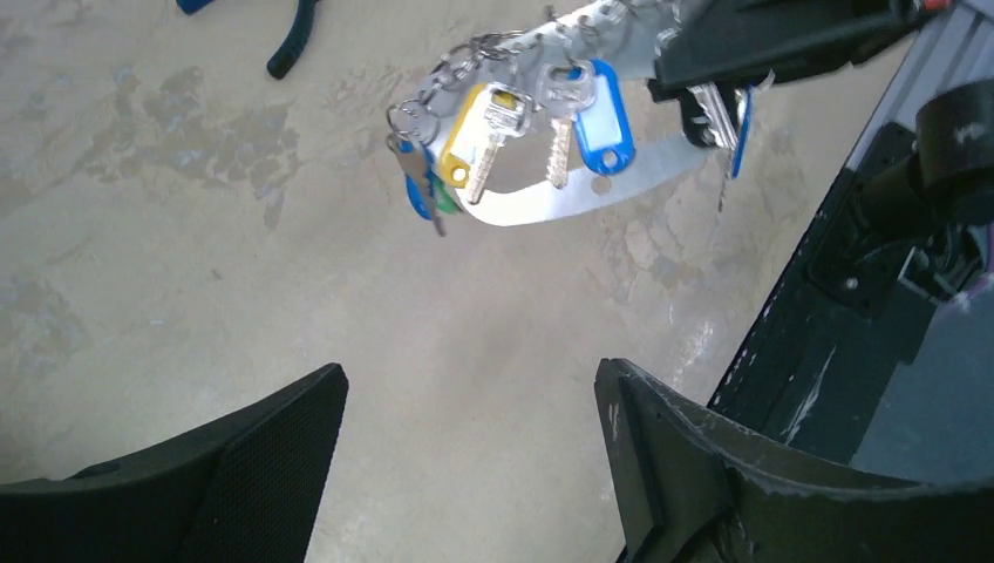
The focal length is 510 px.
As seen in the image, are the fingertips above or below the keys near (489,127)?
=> Below.
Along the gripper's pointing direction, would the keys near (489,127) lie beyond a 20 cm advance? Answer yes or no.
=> No.
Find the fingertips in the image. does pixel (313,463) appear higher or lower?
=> Lower.
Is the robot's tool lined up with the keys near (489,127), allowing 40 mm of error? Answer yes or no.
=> Yes.
